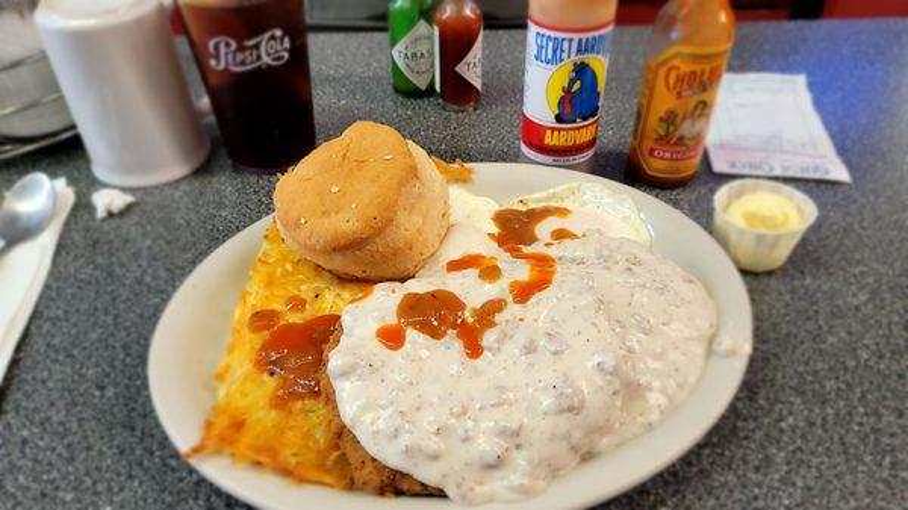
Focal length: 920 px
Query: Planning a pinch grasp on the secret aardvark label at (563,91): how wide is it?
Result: 4.8 centimeters, roughly.
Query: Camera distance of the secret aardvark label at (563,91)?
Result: Close to 56.1 centimeters.
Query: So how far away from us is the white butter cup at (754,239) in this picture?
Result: Close to 52.3 centimeters.
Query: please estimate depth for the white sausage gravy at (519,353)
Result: I'd say 43.3 centimeters.
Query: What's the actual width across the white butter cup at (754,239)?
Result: Looks like 5.5 centimeters.
